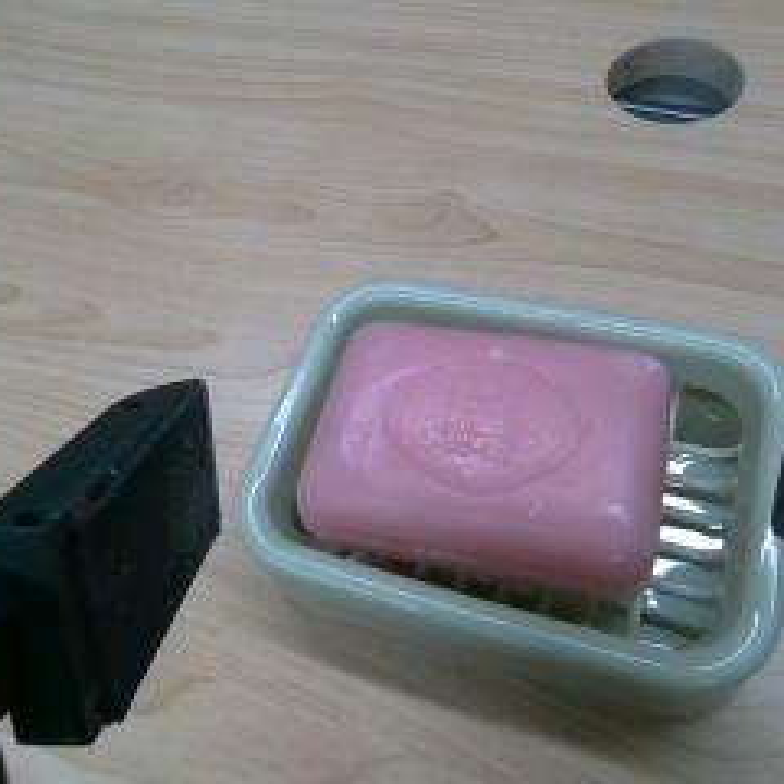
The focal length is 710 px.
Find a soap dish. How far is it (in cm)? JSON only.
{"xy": [654, 654], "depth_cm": 13.8}
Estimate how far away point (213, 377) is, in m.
0.226
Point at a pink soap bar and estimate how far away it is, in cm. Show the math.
Position in the image: (488, 452)
Edge pixels: (321, 418), (662, 482)
Apparent size = sqrt((662 - 321)^2 + (482 - 418)^2) = 347 px
Actual size ≈ 7.5 cm
Depth = focal length * actual size / apparent size = 710 * 7.5 / 347 = 15.3 cm
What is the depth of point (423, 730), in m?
0.166
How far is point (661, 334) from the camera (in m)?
0.173
